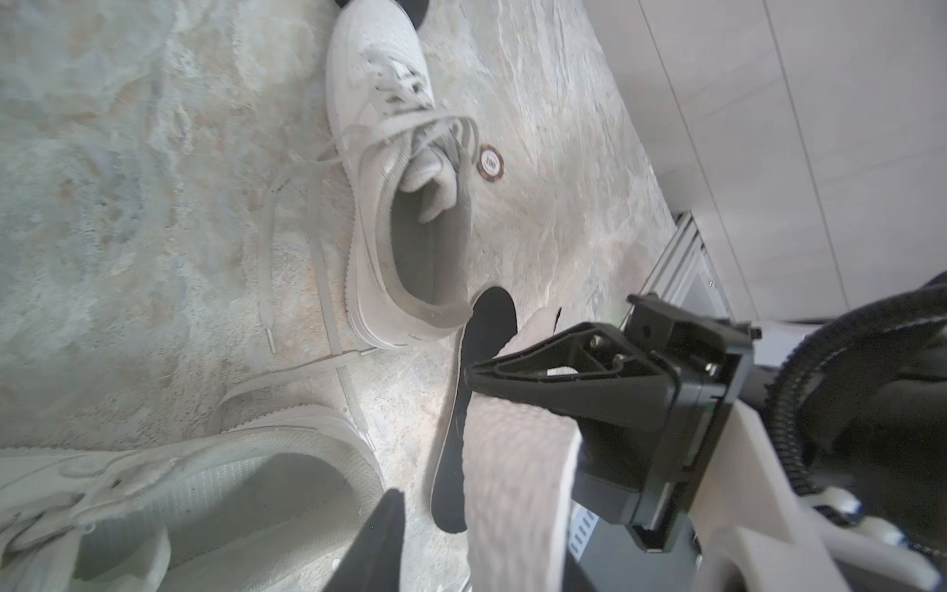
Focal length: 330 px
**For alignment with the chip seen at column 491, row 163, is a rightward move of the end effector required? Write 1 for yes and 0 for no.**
1

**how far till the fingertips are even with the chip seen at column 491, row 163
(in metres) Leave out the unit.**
0.348

